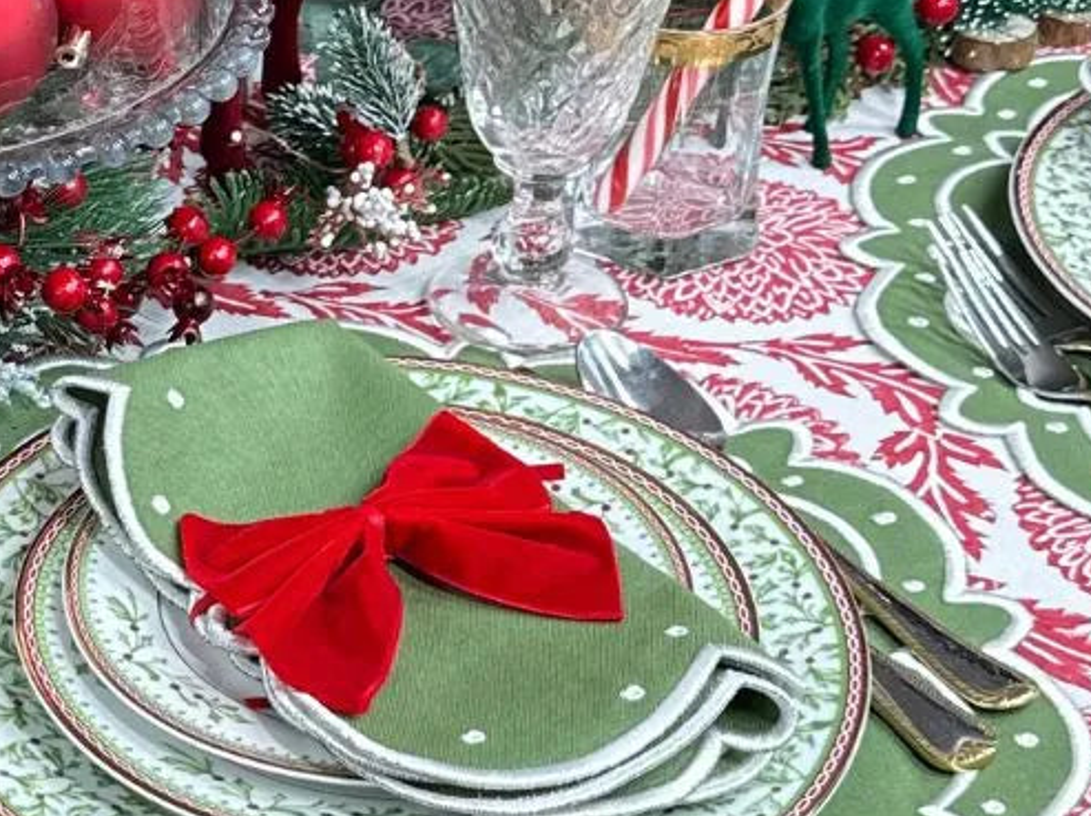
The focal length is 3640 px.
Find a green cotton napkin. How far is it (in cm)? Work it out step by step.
Pixel: (452, 649)
Opposite edges: (100, 377), (724, 788)
Span in the image = √((724 - 100)² + (788 - 377)²) = 747 px
Physical span ≈ 21.4 cm
Distance from the camera = focal length × physical span / span in the image = 3640 × 21.4 / 747 = 104.3 cm
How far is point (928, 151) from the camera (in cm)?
140.1
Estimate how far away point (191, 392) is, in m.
1.14
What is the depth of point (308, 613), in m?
1.06
